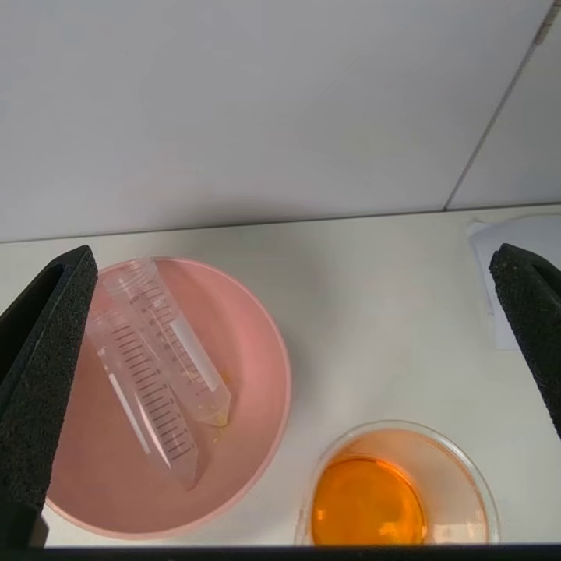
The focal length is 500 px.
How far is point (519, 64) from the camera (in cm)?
27.2
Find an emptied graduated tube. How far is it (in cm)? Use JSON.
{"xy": [142, 297], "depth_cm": 31.3}
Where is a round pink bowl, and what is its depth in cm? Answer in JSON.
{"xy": [121, 499], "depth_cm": 27.6}
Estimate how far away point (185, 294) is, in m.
0.322
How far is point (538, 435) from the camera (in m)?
0.321
